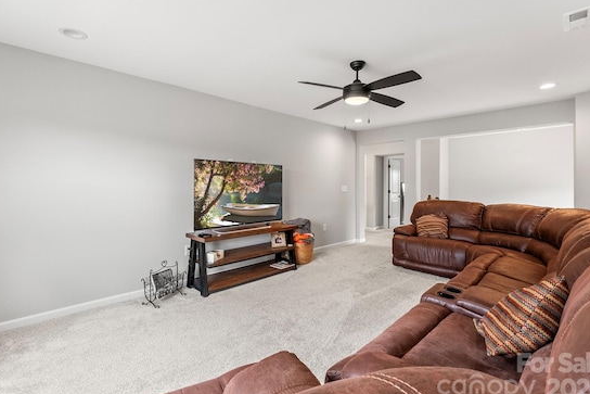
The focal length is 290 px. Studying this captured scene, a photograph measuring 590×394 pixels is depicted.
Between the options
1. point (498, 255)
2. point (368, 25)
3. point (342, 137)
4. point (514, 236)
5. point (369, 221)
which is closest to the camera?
point (368, 25)

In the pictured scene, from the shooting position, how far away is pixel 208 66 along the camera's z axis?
9.44 feet

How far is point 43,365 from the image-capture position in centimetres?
199

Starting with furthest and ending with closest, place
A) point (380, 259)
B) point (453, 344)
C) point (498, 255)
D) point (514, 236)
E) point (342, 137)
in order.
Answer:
point (342, 137), point (380, 259), point (514, 236), point (498, 255), point (453, 344)

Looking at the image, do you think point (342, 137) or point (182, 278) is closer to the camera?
point (182, 278)

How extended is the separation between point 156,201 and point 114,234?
0.56m

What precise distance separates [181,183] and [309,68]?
6.70 ft

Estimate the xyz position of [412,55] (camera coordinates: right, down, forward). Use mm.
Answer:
(1100, -1334, 2716)

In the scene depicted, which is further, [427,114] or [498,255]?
[427,114]

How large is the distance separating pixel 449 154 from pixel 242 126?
219 inches

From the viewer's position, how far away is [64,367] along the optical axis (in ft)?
6.46

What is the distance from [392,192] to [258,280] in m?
6.24

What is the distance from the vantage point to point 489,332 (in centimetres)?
136

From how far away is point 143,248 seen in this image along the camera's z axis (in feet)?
10.6

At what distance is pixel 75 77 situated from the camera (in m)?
2.70

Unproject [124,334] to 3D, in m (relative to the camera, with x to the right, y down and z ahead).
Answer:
(-1.44, 1.15, 2.41)

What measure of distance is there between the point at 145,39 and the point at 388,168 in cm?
752

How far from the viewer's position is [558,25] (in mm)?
2238

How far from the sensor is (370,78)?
10.7 feet

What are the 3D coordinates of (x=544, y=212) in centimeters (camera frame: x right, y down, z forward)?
(306, 17, 371)

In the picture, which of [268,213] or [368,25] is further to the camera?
[268,213]

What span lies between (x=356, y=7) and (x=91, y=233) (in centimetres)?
315

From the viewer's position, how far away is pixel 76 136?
2737 millimetres
